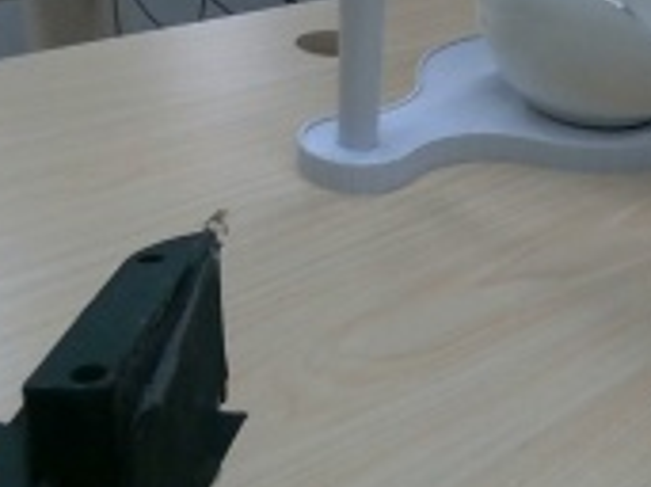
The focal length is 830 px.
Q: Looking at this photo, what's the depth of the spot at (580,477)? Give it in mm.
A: 248 millimeters
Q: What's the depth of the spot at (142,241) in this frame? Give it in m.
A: 0.353 meters
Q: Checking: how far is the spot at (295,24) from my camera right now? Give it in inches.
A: 23.1 inches
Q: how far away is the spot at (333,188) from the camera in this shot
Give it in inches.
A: 15.4 inches
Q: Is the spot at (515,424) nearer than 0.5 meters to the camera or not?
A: yes
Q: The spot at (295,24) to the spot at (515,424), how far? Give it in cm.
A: 39.4 centimeters
